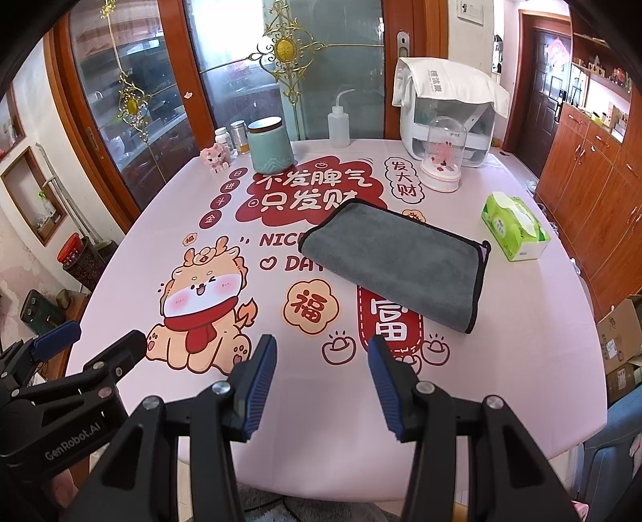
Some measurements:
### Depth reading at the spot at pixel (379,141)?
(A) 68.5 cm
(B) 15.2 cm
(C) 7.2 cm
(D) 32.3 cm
A

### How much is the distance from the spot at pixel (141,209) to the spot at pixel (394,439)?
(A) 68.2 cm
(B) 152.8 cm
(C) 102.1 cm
B

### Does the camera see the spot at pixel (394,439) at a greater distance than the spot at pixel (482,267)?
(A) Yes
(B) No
B

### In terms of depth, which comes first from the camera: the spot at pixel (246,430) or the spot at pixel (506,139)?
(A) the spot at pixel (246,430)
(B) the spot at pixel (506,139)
A

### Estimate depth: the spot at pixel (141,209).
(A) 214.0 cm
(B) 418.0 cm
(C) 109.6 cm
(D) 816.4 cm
C

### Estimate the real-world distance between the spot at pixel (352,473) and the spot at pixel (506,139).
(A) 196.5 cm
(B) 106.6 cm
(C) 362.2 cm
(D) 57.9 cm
C

